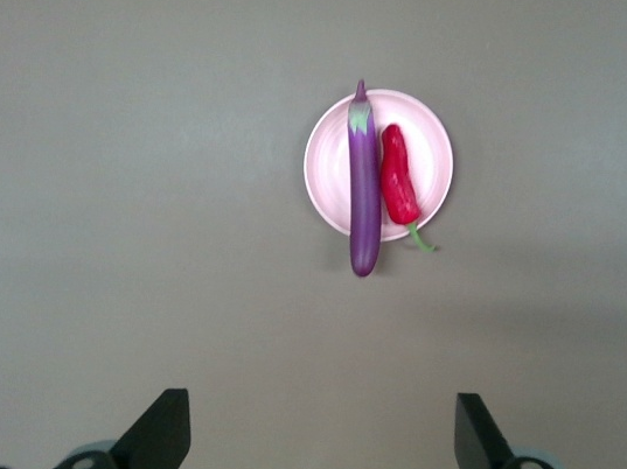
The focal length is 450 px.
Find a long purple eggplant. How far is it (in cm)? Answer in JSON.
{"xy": [362, 132], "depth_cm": 57.1}
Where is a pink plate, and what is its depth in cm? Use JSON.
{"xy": [426, 141], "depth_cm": 60.8}
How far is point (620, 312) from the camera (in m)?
0.63
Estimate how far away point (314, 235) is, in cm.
65.0
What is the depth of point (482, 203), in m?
0.62
